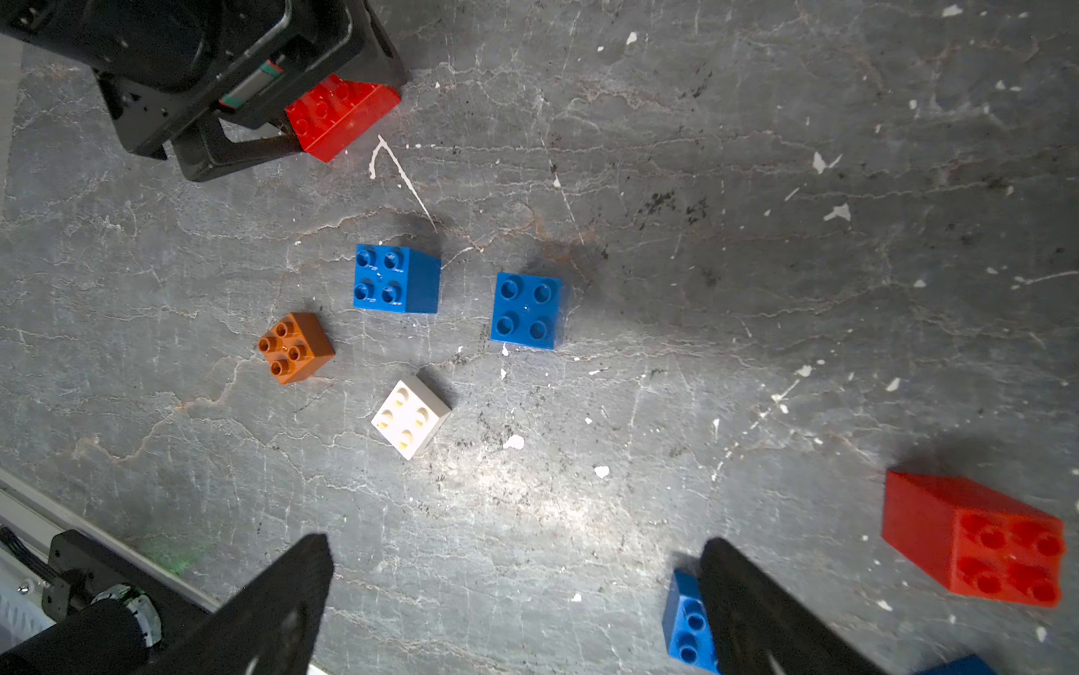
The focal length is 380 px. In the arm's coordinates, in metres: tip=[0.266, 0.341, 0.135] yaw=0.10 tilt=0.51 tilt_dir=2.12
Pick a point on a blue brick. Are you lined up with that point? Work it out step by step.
Blue brick: pixel (397, 280)
Where the gripper would land: (573, 432)
Offset right in the picture ≈ -0.088 m
Offset up in the picture ≈ 0.076 m
Picture right, in the arm's axes = (cos(yaw), sin(yaw)) = (cos(0.10), sin(0.10)) = (0.995, 0.100)
Picture up, in the arm's axes = (-sin(yaw), cos(yaw)) = (-0.100, 0.995)
Move = offset right · picture right + offset up · picture up = -0.088 · (0.995, 0.100) + 0.076 · (-0.100, 0.995) = (-0.095, 0.067) m
New position = tip + move = (0.266, 0.341) + (-0.095, 0.067) = (0.171, 0.408) m
Length of the move = √((-0.095)² + 0.067²) = 0.116 m
Lined up (within 0.02 m)? 0.116 ≥ 0.02, so no
